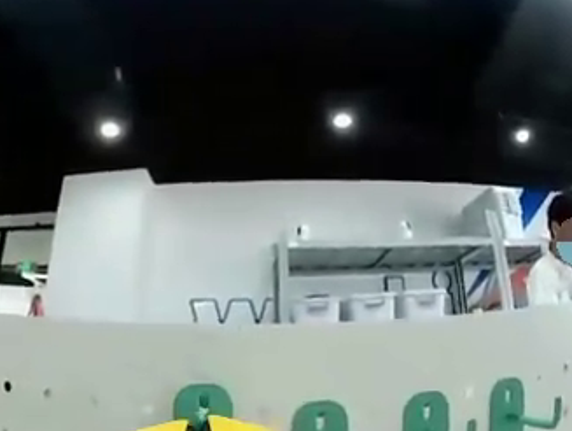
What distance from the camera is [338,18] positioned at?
2094 millimetres

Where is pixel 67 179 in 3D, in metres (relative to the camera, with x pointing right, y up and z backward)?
(-1.732, 0.323, -2.594)

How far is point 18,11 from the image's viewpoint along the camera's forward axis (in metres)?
1.622

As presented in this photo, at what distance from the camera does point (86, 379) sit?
140 millimetres

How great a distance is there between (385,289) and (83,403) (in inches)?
107.97

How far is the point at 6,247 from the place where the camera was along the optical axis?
2.972m

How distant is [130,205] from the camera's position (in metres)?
2.550

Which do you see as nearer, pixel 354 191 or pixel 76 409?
pixel 76 409

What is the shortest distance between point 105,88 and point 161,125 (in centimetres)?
53.2

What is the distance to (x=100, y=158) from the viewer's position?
2871 millimetres

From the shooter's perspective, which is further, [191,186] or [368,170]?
[368,170]

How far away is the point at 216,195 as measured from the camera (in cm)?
289.7

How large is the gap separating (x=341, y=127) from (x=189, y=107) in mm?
1135

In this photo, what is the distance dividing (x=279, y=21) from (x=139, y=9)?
2.819 feet

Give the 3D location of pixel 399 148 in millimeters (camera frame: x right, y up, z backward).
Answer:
(993, 578, -3053)

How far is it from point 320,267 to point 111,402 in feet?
7.958

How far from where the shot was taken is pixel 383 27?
2.142 meters

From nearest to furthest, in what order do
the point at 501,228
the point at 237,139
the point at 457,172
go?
the point at 501,228 → the point at 237,139 → the point at 457,172

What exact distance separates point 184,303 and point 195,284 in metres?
0.160

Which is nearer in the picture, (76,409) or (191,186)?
(76,409)

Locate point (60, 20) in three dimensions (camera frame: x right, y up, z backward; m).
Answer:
(-1.326, 1.297, -1.788)

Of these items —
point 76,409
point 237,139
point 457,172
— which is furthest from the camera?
point 457,172

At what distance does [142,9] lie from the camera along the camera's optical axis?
1.887 metres
